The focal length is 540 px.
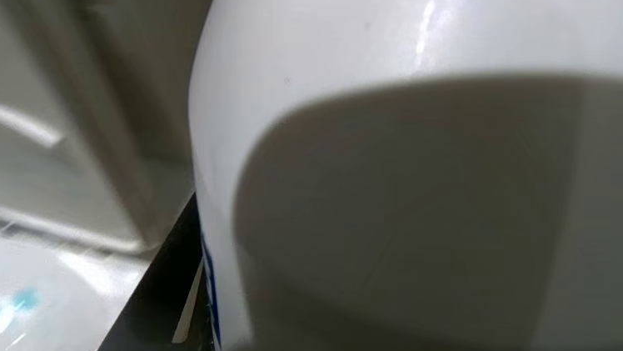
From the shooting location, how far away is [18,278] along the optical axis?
1.404 feet

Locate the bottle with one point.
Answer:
(474,192)

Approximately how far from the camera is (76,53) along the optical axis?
262 millimetres

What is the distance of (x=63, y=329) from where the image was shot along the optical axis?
410mm

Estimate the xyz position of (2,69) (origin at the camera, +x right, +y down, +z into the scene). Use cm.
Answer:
(-14.4, -4.9, 24.9)

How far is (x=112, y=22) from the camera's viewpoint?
0.919ft

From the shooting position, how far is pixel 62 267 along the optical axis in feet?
1.413

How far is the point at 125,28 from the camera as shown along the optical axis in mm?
285

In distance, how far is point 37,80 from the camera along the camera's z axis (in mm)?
251

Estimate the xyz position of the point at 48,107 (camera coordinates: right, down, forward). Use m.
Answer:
(-0.132, -0.034, 0.267)

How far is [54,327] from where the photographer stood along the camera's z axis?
1.349 ft
